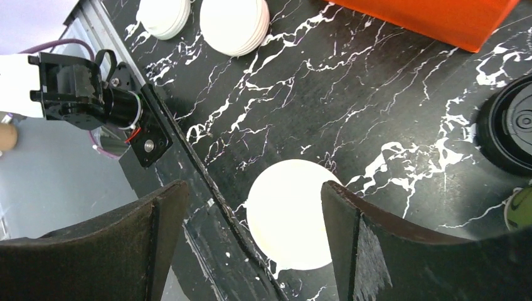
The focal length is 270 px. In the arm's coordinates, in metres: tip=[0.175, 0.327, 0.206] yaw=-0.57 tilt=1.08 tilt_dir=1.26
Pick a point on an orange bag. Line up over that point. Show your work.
Orange bag: at (458, 22)
Where the gripper would land: (298, 187)
Gap right in the image ~ 0.132 m
Gap up in the image ~ 0.140 m
Image right, in the arm's axes = (cos(yaw), sin(yaw)) = (cos(-0.57), sin(-0.57)) = (0.842, -0.540)
Image up, in the arm's axes = (-sin(yaw), cos(yaw)) = (0.540, 0.842)
Move = gap right * image right + gap up * image up = 0.132 * (0.842, -0.540) + 0.140 * (0.540, 0.842) = (0.187, 0.047) m
Goal = tip + move = (0.175, 0.327) + (0.187, 0.047) = (0.362, 0.374) m
Length of the move = sqrt(0.187**2 + 0.047**2) = 0.193 m
Lined up to begin with (within 0.02 m)? 0.193 >= 0.02, so no
